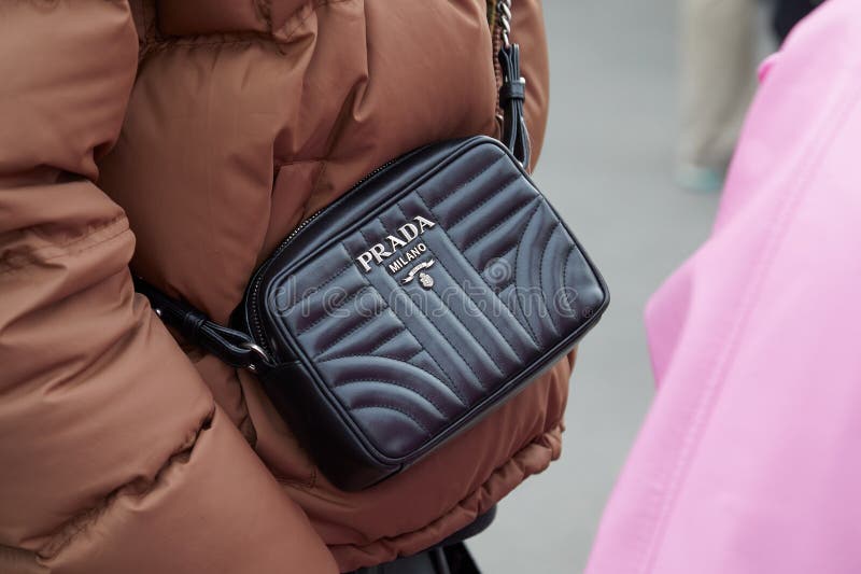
distance camera to the blurred shoe seen at <700, 178>: 4.47 metres
